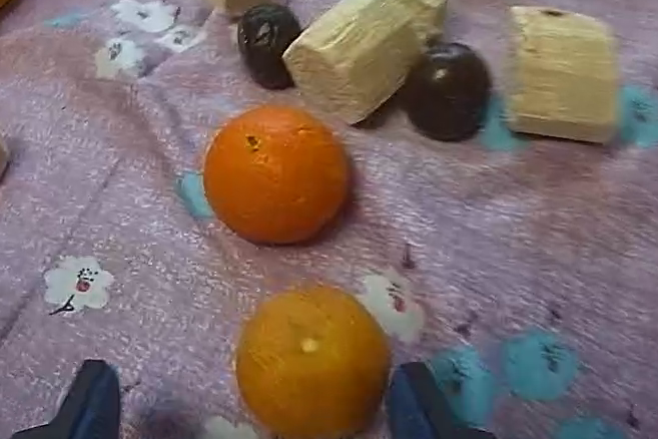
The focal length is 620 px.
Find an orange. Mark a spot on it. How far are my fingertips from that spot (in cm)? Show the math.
Where the fingertips would meet: pixel (252, 384), depth ≈ 12.9 cm
Orange: pixel (310, 353), depth ≈ 11.5 cm
Forward = object depth − fingertip depth = 11.5 − 12.9 = -1.4 cm
Right of the fingertips ≈ 1.1 cm
Down from the fingertips ≈ -1.0 cm
Straight-line distance = √(forward² + right² + down²) = √((-1.4)² + 1.1² + (-1.0)²) = 2.0 cm
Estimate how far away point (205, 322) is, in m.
0.15
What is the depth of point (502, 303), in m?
0.14
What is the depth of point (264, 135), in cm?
14.4
